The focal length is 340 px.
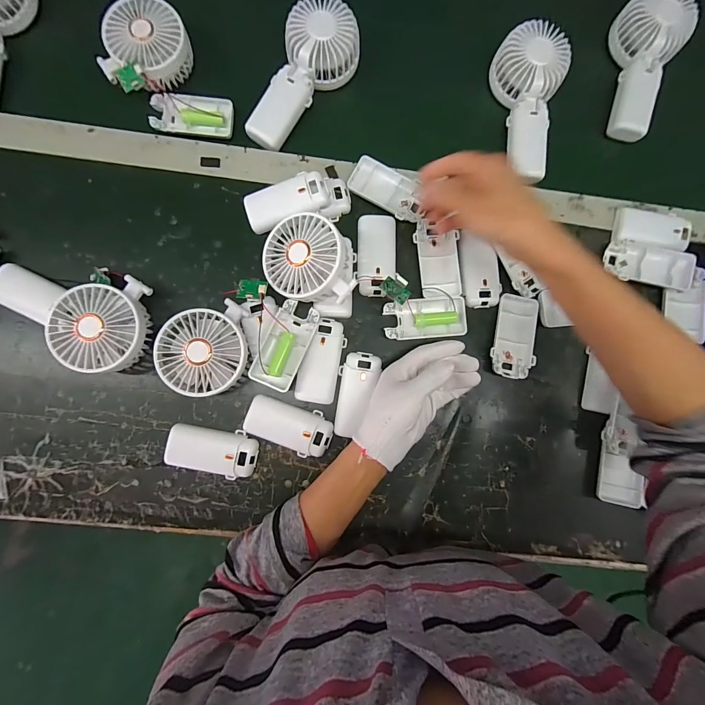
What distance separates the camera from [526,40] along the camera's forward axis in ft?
1.325

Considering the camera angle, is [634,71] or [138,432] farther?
[634,71]

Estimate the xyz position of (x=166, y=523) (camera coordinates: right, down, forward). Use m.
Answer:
(-0.200, 0.184, 0.366)

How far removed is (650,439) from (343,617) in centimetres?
29.3

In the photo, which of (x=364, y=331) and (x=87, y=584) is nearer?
(x=364, y=331)

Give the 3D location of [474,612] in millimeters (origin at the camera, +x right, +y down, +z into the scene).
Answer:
(86, 182, 238)

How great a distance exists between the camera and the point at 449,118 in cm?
49.5

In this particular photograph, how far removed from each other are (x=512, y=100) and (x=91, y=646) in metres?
1.764

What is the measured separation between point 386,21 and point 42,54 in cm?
44.4

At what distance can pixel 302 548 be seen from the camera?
31.7 cm

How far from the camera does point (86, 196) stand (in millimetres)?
387

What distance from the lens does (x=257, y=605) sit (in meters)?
0.301

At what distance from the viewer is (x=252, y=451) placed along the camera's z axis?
0.366 meters

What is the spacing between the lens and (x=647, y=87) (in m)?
0.441

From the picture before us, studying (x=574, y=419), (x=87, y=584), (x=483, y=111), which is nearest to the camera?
(x=574, y=419)

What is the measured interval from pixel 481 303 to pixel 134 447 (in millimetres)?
417

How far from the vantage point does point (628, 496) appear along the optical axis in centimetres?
36.8

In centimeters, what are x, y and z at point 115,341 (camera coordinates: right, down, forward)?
(-24.1, -1.1, 34.6)

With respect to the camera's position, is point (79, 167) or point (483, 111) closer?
point (79, 167)

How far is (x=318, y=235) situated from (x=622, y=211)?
385 millimetres

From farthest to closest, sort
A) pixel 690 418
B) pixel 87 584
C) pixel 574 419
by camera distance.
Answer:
pixel 87 584
pixel 574 419
pixel 690 418

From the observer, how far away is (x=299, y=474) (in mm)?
376

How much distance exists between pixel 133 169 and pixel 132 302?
0.540 feet
